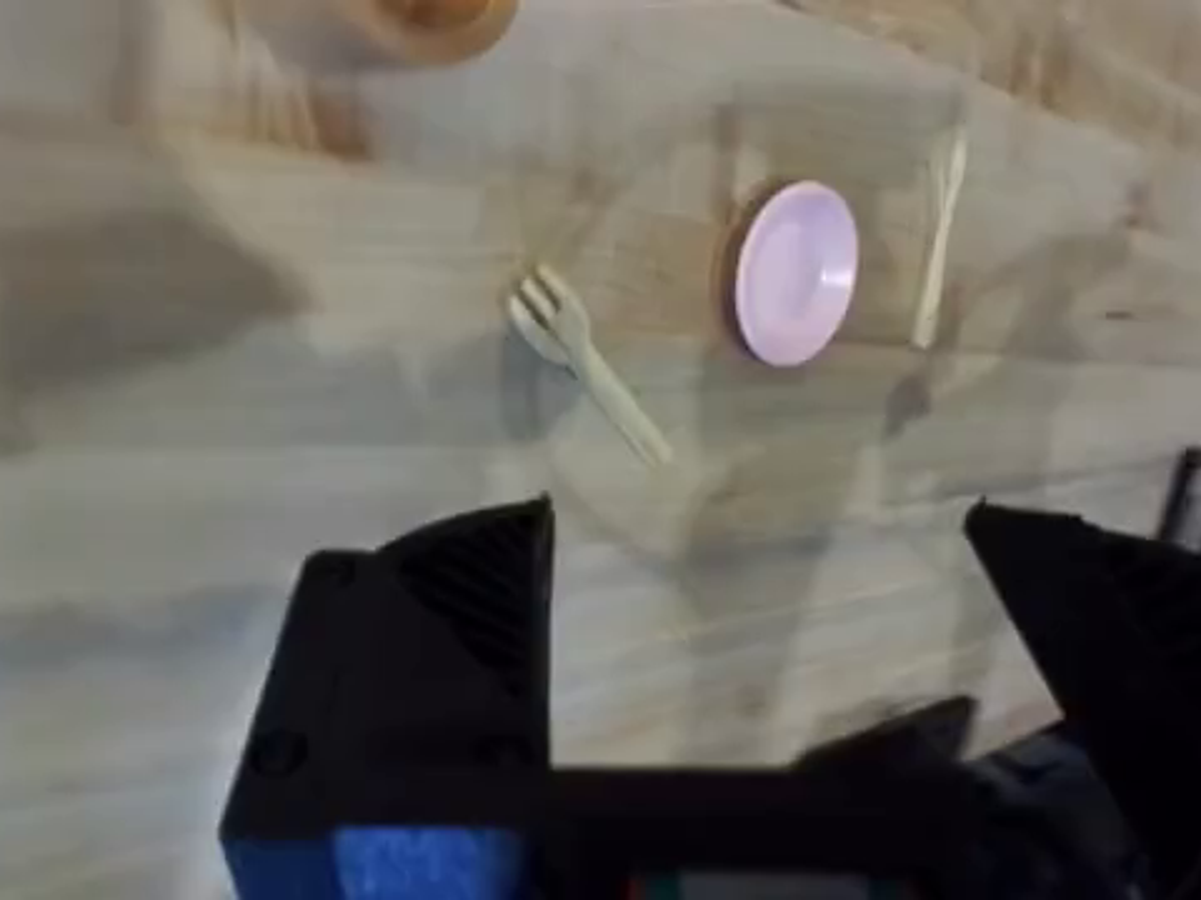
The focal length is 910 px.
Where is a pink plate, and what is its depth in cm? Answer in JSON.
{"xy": [801, 246], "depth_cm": 40.3}
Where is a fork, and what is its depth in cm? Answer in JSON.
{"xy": [551, 321], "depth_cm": 33.5}
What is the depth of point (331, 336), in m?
0.29
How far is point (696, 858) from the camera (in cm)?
9.3
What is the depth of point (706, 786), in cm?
9.8
